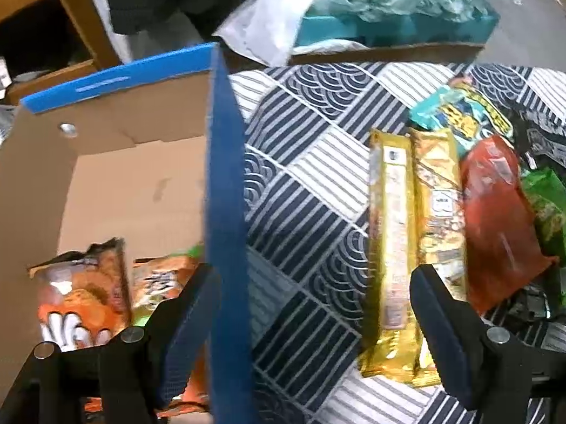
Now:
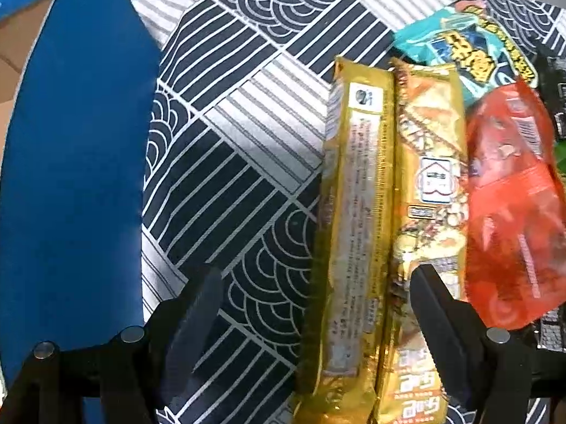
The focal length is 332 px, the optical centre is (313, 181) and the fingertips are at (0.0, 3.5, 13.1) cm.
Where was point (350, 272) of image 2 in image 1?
[394, 261]
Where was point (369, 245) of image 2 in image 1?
[404, 244]
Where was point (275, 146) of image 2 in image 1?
[337, 190]
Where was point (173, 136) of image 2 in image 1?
[269, 184]
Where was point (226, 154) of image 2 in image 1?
[306, 195]
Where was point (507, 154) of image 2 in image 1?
[487, 183]
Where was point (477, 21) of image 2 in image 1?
[465, 94]
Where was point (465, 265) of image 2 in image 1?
[466, 253]
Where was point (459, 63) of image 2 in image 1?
[453, 126]
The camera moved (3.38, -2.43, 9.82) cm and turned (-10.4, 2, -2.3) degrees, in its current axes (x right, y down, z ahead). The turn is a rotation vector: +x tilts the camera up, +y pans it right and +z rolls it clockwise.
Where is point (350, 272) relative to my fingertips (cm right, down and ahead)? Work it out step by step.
Match in image 1: (394, 261)
Lens distortion: small
Without the rotation = (394, 261) rotated by (10.4, -2, 2.3) degrees = (378, 202)
Disparity in y = 202 - 272 = -70 px
Pixels from centre = 202 - 181 = 21 px
Depth = (focal length × move down - pixels from centre × move ahead) / disparity = (332 × (-2.43) - 21 × 9.82) / (-70) = (-806.76 - 206.22) / (-70) = -1012.98 / (-70) = 14.5 cm
Right of the camera ≈ 1.6 cm
Down from the camera ≈ 4.1 cm
Offset = (right, down, depth) - fingertips = (1.6, 4.1, 14.5) - (0.0, 3.5, 13.1) = (1.6, 0.6, 1.4) cm
Between the fingers? maybe
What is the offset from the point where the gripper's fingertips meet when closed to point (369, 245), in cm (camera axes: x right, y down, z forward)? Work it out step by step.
Match in image 1: (404, 244)
Lens distortion: small
Without the rotation = (404, 244) rotated by (10.4, -2, 2.3) degrees = (389, 186)
Disparity in y = 186 - 245 = -59 px
Pixels from centre = 186 - 181 = 5 px
Depth = (focal length × move down - pixels from centre × move ahead) / disparity = (332 × (-2.43) - 5 × 9.82) / (-59) = (-806.76 - 49.1) / (-59) = -855.86 / (-59) = 14.5 cm
Right of the camera = (x - centre x) × depth / focal length = (369 - 313) × 14.5 / 332 = 2.4 cm
Down from the camera = (y - centre y) × depth / focal length = (245 - 181) × 14.5 / 332 = 2.8 cm
Offset = (right, down, depth) - fingertips = (2.4, 2.8, 14.5) - (0.0, 3.5, 13.1) = (2.4, -0.7, 1.4) cm
Between the fingers? no
